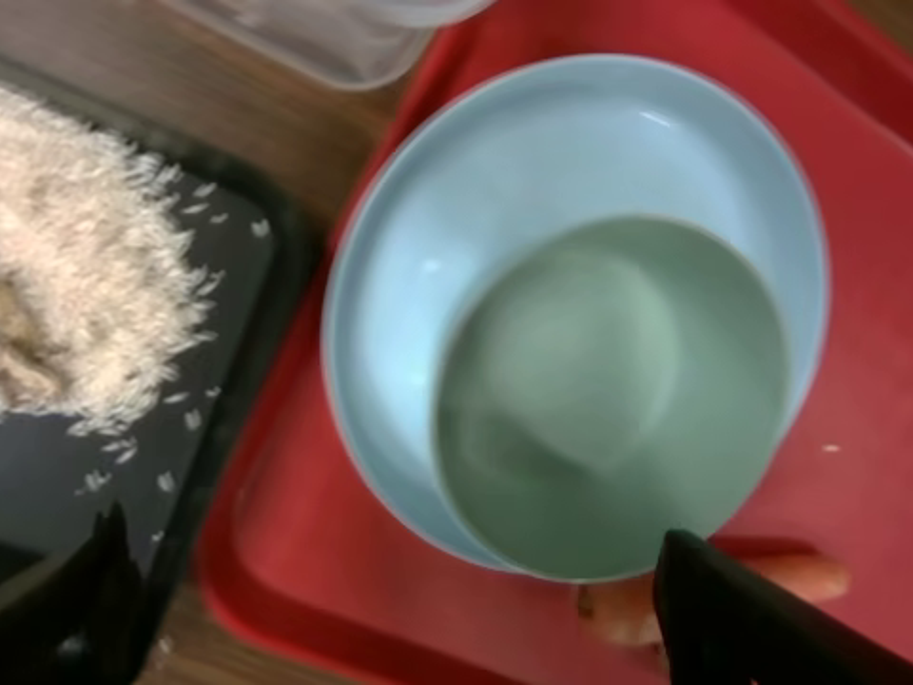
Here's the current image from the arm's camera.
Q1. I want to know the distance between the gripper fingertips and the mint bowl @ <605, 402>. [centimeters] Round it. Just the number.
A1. 17

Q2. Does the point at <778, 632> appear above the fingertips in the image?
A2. no

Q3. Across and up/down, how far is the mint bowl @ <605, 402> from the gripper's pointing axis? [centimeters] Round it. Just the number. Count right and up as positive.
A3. [8, -5]

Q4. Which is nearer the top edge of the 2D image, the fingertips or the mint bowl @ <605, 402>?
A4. the mint bowl @ <605, 402>

